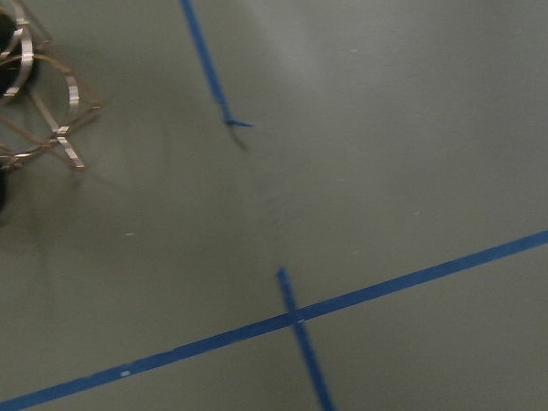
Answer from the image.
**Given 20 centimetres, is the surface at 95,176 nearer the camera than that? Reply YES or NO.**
NO

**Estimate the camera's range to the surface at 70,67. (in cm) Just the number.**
41.2

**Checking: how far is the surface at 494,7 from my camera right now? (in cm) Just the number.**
41.6

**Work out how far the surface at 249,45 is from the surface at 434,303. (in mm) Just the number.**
289

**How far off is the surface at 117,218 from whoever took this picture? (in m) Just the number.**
0.370

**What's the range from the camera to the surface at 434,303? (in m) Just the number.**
0.339

